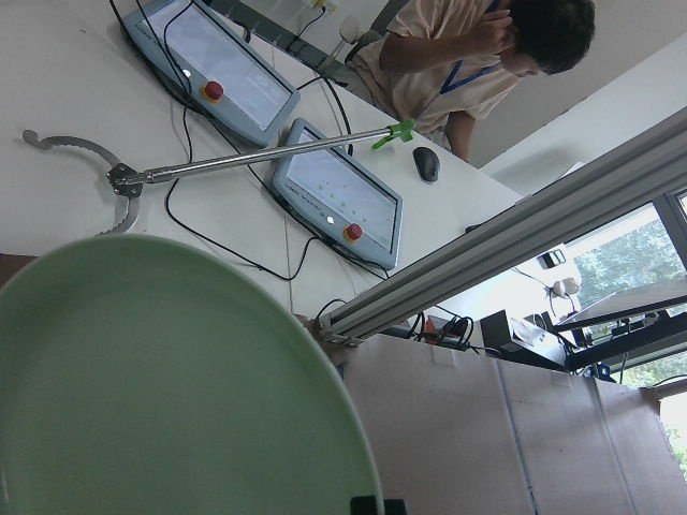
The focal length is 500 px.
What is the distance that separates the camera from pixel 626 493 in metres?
1.073

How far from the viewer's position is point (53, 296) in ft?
0.709

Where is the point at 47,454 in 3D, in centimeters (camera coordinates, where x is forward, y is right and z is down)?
(21.0, -12.5, 8.2)

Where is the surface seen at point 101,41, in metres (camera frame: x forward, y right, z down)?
(0.780, -0.380, -0.344)

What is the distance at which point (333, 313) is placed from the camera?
653 millimetres

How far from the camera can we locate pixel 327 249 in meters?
0.933

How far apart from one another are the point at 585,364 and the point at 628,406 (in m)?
0.159

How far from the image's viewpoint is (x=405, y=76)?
162.3cm

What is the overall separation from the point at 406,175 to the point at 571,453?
72.9 centimetres

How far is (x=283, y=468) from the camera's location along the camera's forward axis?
0.707 feet

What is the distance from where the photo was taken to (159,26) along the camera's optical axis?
0.843 m

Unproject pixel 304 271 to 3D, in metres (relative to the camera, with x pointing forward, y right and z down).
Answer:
(0.865, -0.069, 0.020)

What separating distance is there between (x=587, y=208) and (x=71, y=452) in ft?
1.390

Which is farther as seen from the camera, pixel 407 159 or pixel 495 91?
pixel 495 91

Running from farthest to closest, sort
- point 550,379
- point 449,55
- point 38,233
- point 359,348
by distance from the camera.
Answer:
point 449,55 → point 550,379 → point 359,348 → point 38,233

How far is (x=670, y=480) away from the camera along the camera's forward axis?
1.272m

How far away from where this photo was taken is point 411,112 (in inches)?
67.10

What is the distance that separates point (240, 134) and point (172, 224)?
23.4cm

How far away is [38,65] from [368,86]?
119.6 centimetres

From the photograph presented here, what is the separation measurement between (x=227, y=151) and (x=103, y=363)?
2.292 ft

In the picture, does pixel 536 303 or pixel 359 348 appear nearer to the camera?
pixel 359 348

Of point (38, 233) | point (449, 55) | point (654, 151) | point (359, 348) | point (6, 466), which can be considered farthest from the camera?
point (449, 55)

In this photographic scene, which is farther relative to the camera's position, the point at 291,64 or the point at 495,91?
the point at 495,91
